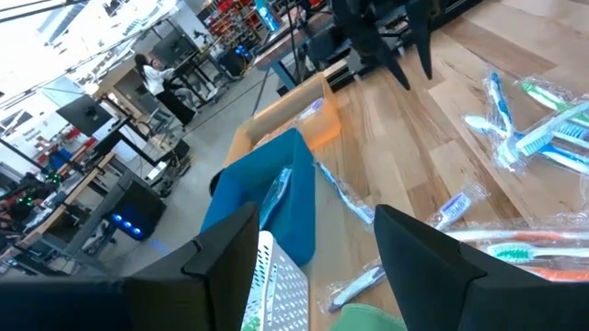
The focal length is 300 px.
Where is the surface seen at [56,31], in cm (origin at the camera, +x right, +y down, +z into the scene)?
(-366.3, -208.7, 449.9)

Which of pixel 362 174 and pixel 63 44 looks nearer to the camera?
pixel 362 174

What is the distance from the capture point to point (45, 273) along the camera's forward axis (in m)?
3.04

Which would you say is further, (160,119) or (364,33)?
(160,119)

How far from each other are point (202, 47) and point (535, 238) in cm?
601.8

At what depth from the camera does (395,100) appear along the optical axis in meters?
0.53

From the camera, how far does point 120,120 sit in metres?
3.76

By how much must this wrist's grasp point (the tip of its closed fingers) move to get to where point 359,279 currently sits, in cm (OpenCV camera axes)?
(5.7, 10.0, 20.7)

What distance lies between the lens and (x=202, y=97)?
5.80 meters

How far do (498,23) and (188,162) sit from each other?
4323mm

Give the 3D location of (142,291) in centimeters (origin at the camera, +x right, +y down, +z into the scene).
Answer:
(-1.8, 1.4, 3.4)

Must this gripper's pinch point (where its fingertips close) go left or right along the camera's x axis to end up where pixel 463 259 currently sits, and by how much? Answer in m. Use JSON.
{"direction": "right", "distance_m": 0.027}

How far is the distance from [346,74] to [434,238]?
681 mm

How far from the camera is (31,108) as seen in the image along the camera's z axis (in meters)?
4.13

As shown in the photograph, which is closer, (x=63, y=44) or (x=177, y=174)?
(x=177, y=174)

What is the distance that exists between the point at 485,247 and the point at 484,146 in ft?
0.46

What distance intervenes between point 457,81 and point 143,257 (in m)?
3.23

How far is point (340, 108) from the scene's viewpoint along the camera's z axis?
65.1 cm

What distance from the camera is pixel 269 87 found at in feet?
15.06

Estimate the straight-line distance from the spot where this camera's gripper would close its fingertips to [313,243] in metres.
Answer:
0.30

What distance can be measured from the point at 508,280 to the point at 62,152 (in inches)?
174.54

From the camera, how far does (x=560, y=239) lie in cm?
23.0

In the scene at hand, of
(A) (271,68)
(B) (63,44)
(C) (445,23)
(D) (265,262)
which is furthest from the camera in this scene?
(B) (63,44)

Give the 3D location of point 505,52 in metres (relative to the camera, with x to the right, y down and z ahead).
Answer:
(0.312, -0.172, 0.438)

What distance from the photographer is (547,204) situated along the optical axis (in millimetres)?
259

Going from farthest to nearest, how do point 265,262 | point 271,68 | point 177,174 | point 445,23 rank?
1. point 177,174
2. point 271,68
3. point 445,23
4. point 265,262

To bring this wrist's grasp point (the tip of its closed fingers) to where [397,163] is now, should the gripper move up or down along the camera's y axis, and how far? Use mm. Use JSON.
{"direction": "up", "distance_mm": 26}
